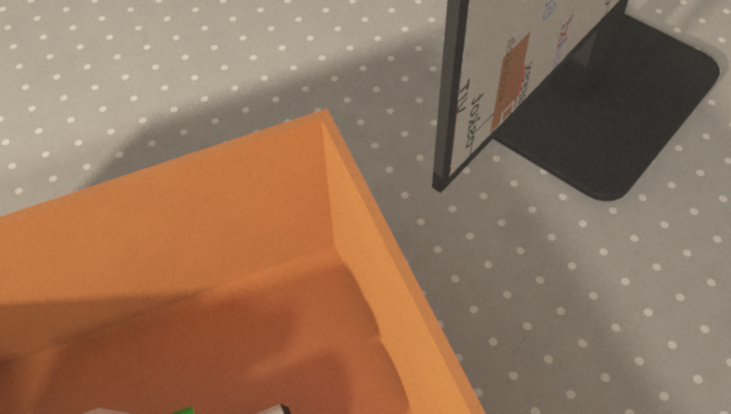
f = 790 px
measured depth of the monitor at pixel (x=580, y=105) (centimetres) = 75.4
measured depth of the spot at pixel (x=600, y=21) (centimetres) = 63.9
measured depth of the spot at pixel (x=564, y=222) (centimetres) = 69.3
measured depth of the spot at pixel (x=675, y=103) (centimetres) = 75.3
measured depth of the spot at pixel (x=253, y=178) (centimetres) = 56.6
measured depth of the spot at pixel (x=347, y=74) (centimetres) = 79.7
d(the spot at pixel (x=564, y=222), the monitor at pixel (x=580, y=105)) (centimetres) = 13.0
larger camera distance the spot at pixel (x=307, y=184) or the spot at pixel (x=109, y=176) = spot at pixel (x=109, y=176)
